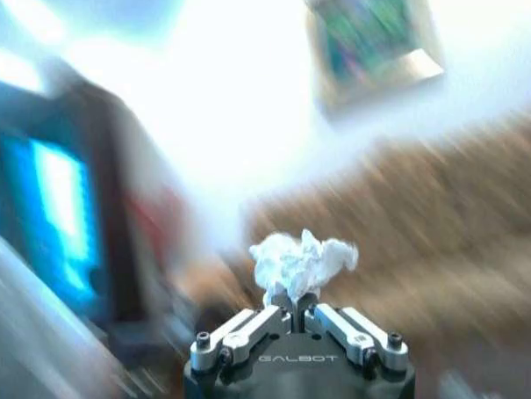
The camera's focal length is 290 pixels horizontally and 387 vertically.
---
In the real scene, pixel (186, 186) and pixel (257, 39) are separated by eighty-five centimetres, point to point.
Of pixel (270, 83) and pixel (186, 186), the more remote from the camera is pixel (186, 186).
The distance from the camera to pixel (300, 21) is one hundred sixty centimetres.
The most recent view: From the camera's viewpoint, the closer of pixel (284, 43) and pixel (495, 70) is pixel (495, 70).
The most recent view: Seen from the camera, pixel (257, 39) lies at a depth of one hundred seventy-two centimetres.
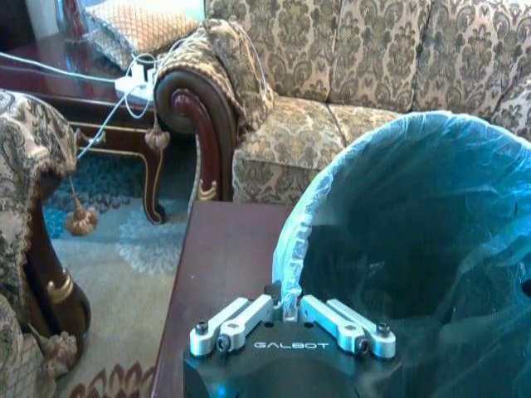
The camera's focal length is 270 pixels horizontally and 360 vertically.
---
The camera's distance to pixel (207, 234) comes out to sixty-seven centimetres.
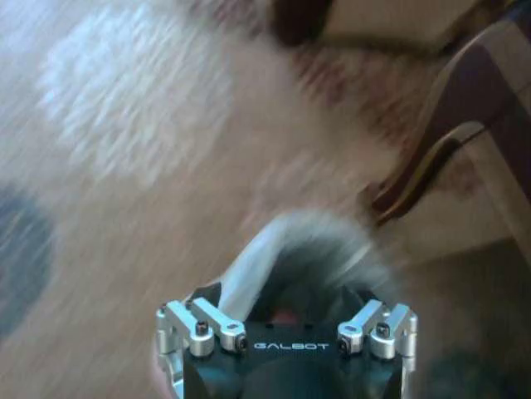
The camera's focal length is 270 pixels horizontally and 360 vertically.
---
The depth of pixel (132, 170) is sixty-seven centimetres.
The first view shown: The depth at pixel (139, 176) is two hundred ten centimetres.
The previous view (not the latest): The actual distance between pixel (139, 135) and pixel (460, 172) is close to one hundred twenty-two centimetres.
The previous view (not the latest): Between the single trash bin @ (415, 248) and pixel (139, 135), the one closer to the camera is the single trash bin @ (415, 248).
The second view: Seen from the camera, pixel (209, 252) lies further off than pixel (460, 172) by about thirty-eight centimetres.
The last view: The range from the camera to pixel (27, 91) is sixty-eight centimetres.
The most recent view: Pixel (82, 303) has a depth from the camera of fifty-five centimetres.
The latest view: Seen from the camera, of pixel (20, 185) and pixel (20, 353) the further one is pixel (20, 185).
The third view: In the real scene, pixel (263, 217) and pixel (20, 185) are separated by fifty-five centimetres, point to point.
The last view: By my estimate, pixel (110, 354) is fifty-three centimetres from the camera.
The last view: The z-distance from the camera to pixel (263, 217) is sixty-eight centimetres.
